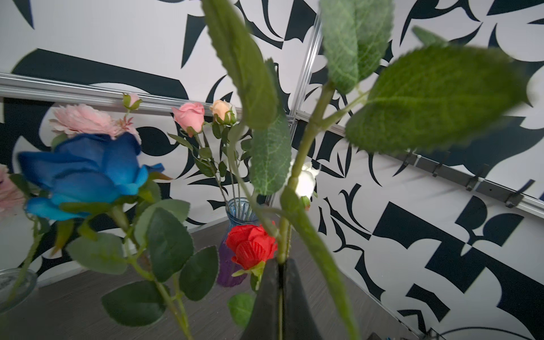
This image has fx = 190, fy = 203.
* **the blue rose at pixel (85,173) depth:** 0.11 m
* **the point at (391,289) depth:** 0.67 m
* **the point at (369,186) depth:** 0.69 m
* **the point at (472,220) depth:** 0.52 m
* **the point at (481,232) depth:** 0.51 m
* **the point at (117,199) depth:** 0.12 m
* **the point at (447,231) distance to camera:** 0.56 m
* **the point at (418,267) depth estimate:** 0.61 m
